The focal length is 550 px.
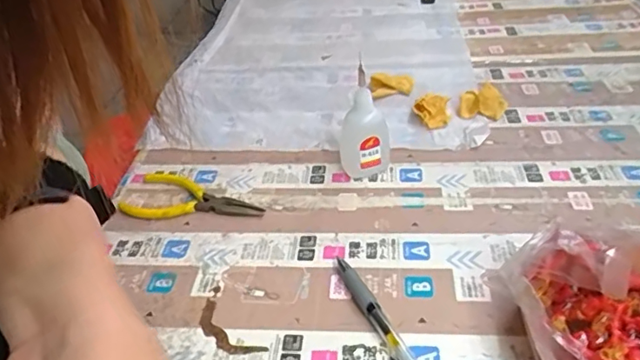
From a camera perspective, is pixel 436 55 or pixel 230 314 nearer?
pixel 230 314

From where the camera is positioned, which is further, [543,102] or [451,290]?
[543,102]

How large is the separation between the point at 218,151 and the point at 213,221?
4.28 inches

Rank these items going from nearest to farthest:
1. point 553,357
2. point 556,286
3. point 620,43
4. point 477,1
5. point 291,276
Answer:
1. point 553,357
2. point 556,286
3. point 291,276
4. point 620,43
5. point 477,1

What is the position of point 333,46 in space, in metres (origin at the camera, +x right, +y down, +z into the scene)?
(0.018, -0.183, 0.755)

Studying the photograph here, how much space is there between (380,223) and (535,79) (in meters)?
0.310

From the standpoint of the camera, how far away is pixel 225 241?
0.449 m

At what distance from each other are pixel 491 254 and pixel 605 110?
0.247 metres

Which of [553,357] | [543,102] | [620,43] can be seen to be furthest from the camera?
[620,43]

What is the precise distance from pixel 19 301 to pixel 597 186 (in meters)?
0.435

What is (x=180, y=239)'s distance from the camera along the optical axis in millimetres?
455

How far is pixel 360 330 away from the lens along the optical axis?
368mm

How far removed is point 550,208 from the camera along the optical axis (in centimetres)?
45.1

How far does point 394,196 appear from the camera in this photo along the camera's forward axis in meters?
0.478

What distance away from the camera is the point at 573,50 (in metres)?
0.681

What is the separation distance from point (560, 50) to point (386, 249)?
1.373 ft

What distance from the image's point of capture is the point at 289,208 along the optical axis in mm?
477

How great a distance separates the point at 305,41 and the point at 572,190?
1.417 ft

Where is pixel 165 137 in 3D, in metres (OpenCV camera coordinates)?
(-0.162, -0.044, 0.576)

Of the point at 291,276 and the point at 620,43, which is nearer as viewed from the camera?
the point at 291,276

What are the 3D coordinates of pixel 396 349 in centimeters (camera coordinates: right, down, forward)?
(4.8, 10.7, 34.7)

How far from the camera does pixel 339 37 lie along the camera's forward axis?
78.4 cm

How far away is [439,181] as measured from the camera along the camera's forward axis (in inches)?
19.19
